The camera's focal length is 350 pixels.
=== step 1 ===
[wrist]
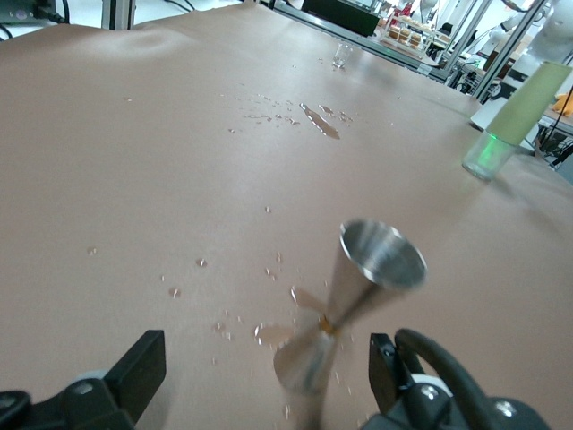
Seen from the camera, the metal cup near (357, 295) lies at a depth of 6.8 inches.
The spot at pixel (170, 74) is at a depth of 23.0 inches.
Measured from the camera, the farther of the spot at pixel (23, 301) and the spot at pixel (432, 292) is the spot at pixel (432, 292).
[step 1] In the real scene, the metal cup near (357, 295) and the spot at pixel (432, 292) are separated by 8.9 inches, point to point.
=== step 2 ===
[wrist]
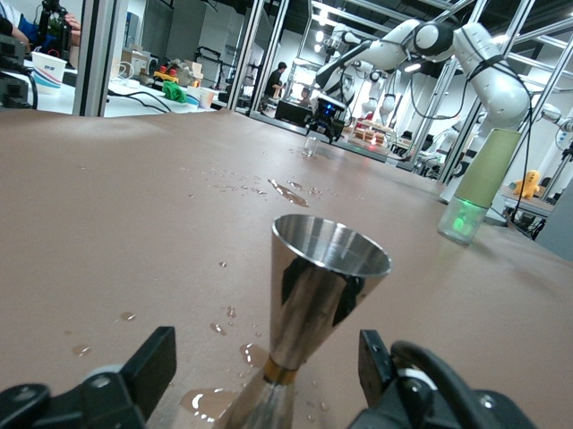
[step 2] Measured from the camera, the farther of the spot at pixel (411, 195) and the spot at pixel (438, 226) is the spot at pixel (411, 195).
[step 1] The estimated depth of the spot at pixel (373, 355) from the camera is 5.6 inches.
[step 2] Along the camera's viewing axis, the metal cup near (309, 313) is 4.9 inches out.
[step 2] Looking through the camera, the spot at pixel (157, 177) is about 19.6 inches away.
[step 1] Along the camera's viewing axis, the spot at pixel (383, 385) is 5.0 inches out.
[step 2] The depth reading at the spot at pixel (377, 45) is 46.9 inches.
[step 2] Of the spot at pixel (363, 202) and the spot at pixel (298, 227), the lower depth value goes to the spot at pixel (298, 227).
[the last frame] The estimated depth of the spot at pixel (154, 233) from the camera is 13.7 inches.
